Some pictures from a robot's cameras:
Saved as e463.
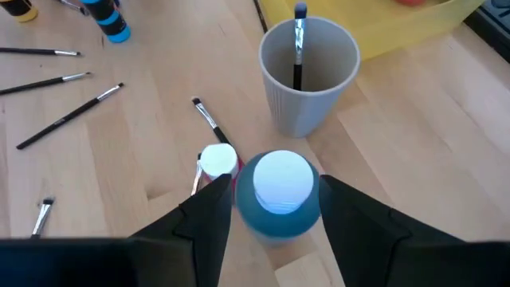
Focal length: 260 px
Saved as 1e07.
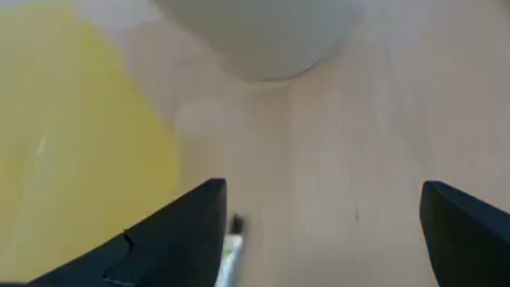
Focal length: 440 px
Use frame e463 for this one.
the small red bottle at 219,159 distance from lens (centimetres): 19
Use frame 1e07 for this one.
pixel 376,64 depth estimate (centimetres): 15
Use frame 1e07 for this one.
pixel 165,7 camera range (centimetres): 13
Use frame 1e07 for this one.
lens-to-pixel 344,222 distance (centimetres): 14
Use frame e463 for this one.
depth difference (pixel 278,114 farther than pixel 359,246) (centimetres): 18
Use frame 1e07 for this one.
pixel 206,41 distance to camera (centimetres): 15
